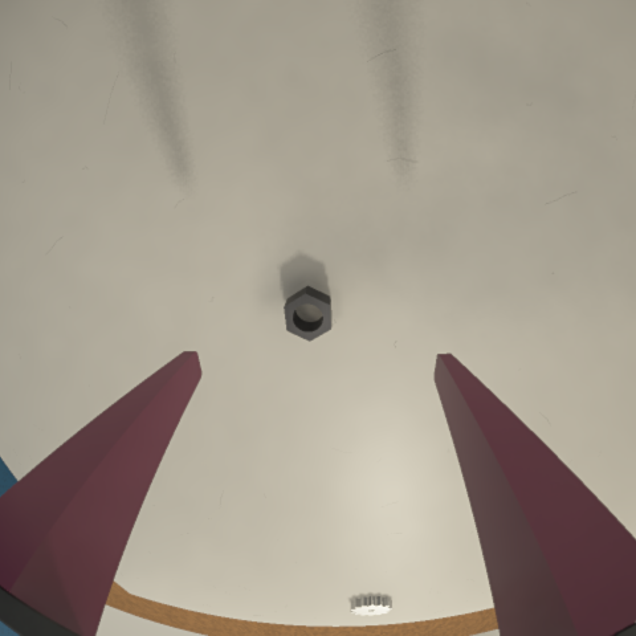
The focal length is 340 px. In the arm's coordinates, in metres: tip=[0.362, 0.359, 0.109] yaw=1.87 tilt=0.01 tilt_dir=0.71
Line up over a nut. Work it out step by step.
Nut: at (302, 325)
Going straight down, the gripper lands at: (321, 313)
Gap right in the image ≈ -0.008 m
Gap up in the image ≈ -0.004 m
Image right, in the arm's axes = (cos(yaw), sin(yaw)) = (cos(1.87), sin(1.87)) = (-0.295, 0.956)
Image up, in the arm's axes = (-sin(yaw), cos(yaw)) = (-0.956, -0.295)
Move = gap right × image right + gap up × image up = -0.008 × (-0.295, 0.956) + (-0.004) × (-0.956, -0.295) = (0.006, -0.006) m
Goal = tip + move = (0.362, 0.359) + (0.006, -0.006) = (0.368, 0.353) m
Distance to move = √(0.006² + (-0.006)²) = 0.008 m
Lined up already (within 0.02 m)? 0.008 < 0.02, so yes
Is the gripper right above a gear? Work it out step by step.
Gear: at (371, 606)
Going straight down, the gripper lands at: (321, 313)
Gap right in the image ≈ 0.045 m
Gap up in the image ≈ -0.353 m
Image right, in the arm's axes = (cos(yaw), sin(yaw)) = (cos(1.87), sin(1.87)) = (-0.295, 0.956)
Image up, in the arm's axes = (-sin(yaw), cos(yaw)) = (-0.956, -0.295)
Move = gap right × image right + gap up × image up = 0.045 × (-0.295, 0.956) + (-0.353) × (-0.956, -0.295) = (0.324, 0.147) m
Goal = tip + move = (0.362, 0.359) + (0.324, 0.147) = (0.686, 0.506) m
Distance to move = √(0.324² + 0.147²) = 0.356 m
Lined up (within 0.02 m)? 0.356 ≥ 0.02, so no
